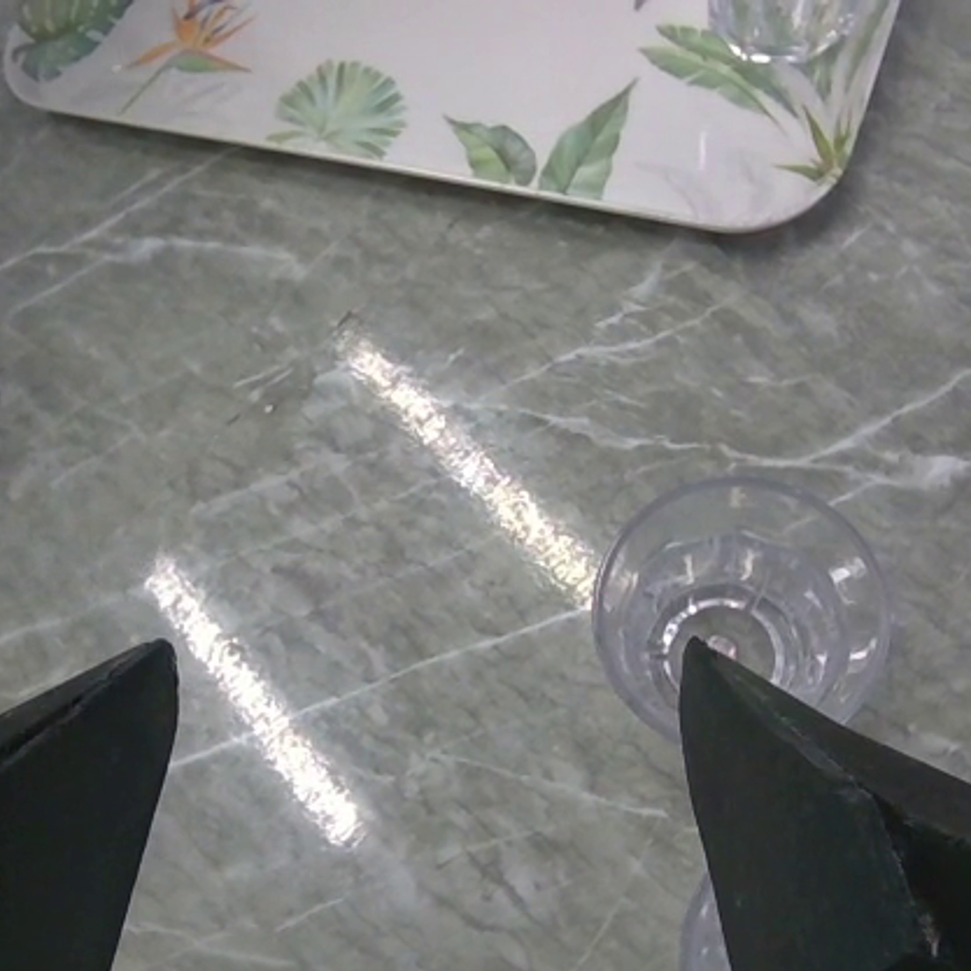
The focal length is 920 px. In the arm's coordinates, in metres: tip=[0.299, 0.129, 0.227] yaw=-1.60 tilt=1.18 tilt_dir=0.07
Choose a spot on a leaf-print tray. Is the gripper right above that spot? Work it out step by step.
Leaf-print tray: pixel (585, 103)
Where the gripper would land: (571, 760)
Error right in the picture ≈ 0.017 m
Error up in the picture ≈ 0.295 m
Picture right, in the arm's axes = (cos(yaw), sin(yaw)) = (cos(-1.60), sin(-1.60)) = (-0.029, -1.000)
Picture up, in the arm's axes = (-sin(yaw), cos(yaw)) = (1.000, -0.029)
Move = error right × picture right + error up × picture up = 0.017 × (-0.029, -1.000) + 0.295 × (1.000, -0.029) = (0.295, -0.026) m
Target = tip + move = (0.299, 0.129) + (0.295, -0.026) = (0.594, 0.103) m
Length of the move = √(0.295² + (-0.026)²) = 0.296 m
Lined up (within 0.02 m)? 0.296 ≥ 0.02, so no
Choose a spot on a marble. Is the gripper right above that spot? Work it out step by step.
Marble: pixel (336, 424)
Where the gripper would land: (571, 760)
Error right in the picture ≈ -0.100 m
Error up in the picture ≈ 0.148 m
Picture right, in the arm's axes = (cos(yaw), sin(yaw)) = (cos(-1.60), sin(-1.60)) = (-0.029, -1.000)
Picture up, in the arm's axes = (-sin(yaw), cos(yaw)) = (1.000, -0.029)
Move = error right × picture right + error up × picture up = -0.100 × (-0.029, -1.000) + 0.148 × (1.000, -0.029) = (0.151, 0.096) m
Target = tip + move = (0.299, 0.129) + (0.151, 0.096) = (0.450, 0.225) m
Length of the move = √(0.151² + 0.096²) = 0.179 m
Lined up (within 0.02 m)? 0.179 ≥ 0.02, so no
